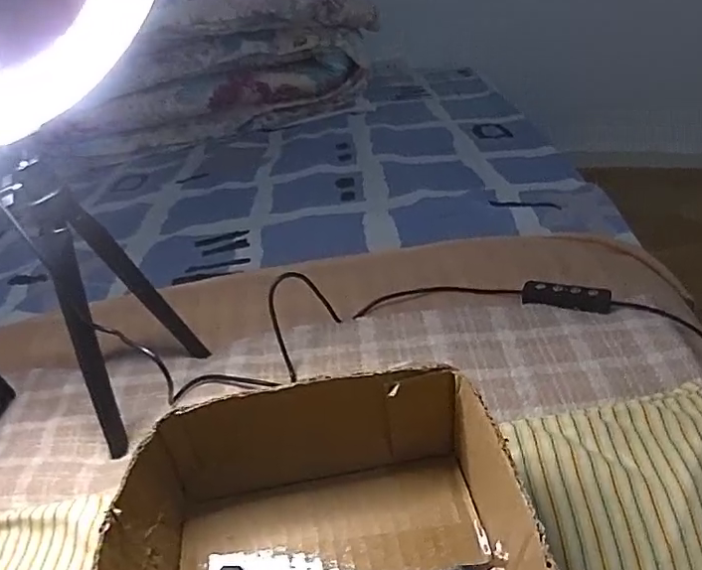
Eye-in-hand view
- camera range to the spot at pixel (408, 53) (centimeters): 151.4
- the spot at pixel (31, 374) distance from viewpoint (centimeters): 48.2
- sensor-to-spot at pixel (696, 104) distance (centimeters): 154.8
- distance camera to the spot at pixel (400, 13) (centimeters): 146.2
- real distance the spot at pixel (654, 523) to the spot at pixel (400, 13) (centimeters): 145.2
